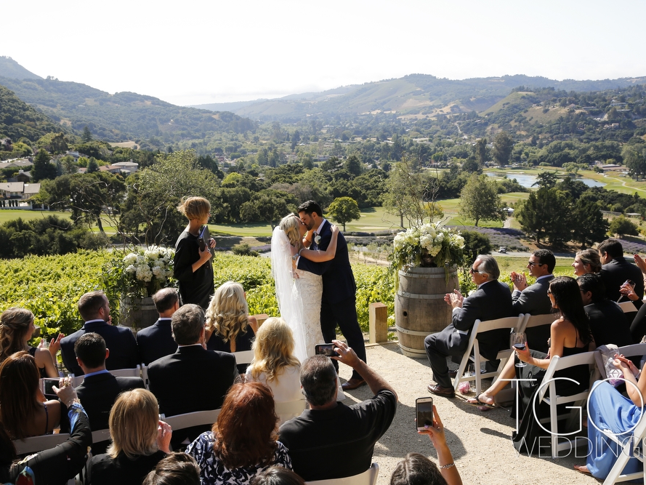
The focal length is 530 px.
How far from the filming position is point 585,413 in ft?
13.8

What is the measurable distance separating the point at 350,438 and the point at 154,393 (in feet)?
4.51

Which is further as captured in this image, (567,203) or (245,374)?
(567,203)

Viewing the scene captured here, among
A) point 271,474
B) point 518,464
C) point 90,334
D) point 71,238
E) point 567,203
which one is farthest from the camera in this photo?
point 567,203

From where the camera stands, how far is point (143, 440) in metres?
2.43

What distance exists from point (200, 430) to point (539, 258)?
11.1 feet

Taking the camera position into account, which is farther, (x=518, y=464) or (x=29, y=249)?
(x=29, y=249)

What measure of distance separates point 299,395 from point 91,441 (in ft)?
4.26

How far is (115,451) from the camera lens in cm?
244

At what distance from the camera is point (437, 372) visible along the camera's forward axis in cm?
522

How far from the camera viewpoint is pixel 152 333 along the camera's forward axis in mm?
4115

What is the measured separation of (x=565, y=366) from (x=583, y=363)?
6.7 inches

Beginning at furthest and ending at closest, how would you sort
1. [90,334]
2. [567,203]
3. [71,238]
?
[567,203], [71,238], [90,334]

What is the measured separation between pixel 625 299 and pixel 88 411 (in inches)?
196

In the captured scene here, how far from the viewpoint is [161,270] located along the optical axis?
18.3ft

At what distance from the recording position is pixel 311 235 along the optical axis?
5.57 meters

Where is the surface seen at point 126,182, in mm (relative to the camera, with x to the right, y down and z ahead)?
(-25326, -7790, 69196)

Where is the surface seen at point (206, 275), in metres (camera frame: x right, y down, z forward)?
(-1.20, 0.34, 5.50)

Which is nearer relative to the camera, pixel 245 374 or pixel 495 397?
pixel 245 374

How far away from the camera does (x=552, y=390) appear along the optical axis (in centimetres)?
384

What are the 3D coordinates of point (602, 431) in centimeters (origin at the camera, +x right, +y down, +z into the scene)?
(172, 116, 321)

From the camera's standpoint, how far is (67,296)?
8.40 m

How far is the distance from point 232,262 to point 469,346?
54.6ft
